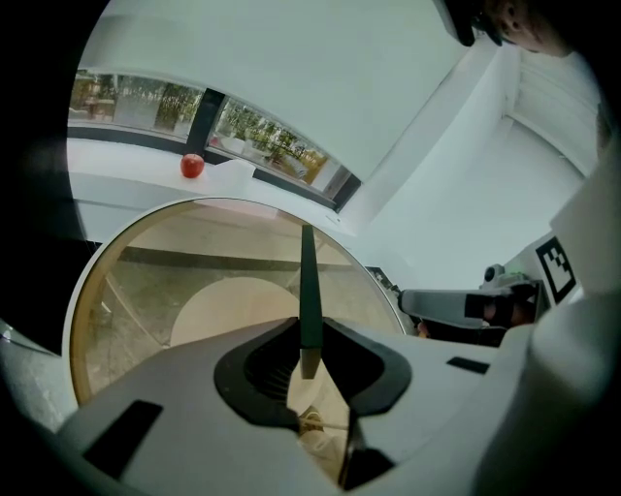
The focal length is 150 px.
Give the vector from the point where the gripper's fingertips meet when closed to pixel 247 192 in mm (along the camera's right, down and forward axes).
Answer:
(-250, -272, 410)

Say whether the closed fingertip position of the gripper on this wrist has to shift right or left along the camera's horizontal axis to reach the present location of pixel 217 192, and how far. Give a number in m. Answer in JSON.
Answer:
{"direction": "left", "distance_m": 0.310}

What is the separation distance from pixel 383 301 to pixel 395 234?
979mm

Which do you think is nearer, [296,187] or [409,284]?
[296,187]

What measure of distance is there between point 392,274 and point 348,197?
3.910ft

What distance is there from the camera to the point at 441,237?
49.81 inches

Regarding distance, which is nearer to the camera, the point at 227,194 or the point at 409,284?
the point at 227,194

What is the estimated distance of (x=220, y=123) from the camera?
0.562 m

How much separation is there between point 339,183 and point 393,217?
0.461 metres

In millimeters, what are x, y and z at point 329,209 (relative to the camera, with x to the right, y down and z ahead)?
(131, -275, 1007)

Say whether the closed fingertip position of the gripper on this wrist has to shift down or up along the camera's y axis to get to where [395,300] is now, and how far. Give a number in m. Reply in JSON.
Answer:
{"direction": "down", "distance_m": 0.554}

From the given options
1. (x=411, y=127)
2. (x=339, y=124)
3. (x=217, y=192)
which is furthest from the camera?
(x=411, y=127)

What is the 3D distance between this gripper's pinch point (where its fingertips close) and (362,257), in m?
1.190

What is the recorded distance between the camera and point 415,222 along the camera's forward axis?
1169mm

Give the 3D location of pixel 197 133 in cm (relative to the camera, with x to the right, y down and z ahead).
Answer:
(-42.0, -43.0, 37.7)

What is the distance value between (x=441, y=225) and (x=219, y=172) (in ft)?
6.272

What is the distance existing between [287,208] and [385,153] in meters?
0.694

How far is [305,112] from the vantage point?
0.450 m

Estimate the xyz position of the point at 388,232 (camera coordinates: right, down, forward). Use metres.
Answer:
(0.615, -0.125, 1.078)

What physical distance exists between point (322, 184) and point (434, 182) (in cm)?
85.4

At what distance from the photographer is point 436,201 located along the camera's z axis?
3.412 ft

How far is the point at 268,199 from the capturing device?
57.9cm

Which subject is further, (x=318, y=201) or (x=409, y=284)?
(x=409, y=284)

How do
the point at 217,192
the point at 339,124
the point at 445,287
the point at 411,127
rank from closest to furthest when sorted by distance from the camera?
1. the point at 217,192
2. the point at 339,124
3. the point at 411,127
4. the point at 445,287

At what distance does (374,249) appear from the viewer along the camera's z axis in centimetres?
120.2

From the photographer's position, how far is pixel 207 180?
403 mm

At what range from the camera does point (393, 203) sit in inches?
31.84
